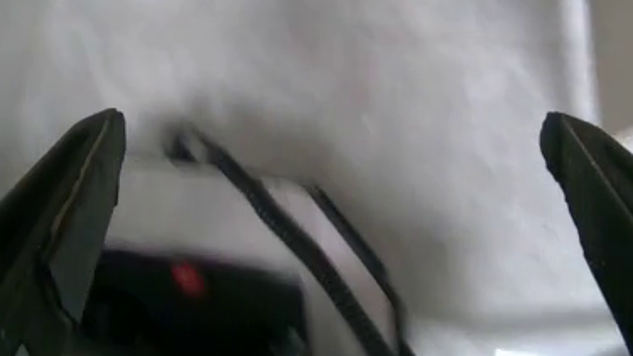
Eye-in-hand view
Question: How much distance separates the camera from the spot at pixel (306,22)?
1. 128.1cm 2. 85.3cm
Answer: 2

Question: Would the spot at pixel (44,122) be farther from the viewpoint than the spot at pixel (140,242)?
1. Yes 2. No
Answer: 1

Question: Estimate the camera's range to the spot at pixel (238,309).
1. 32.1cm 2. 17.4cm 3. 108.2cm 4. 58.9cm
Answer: 4

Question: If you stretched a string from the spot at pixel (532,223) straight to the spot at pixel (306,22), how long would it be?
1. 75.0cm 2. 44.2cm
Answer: 2

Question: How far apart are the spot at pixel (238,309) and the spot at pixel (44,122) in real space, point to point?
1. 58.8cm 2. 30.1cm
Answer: 1

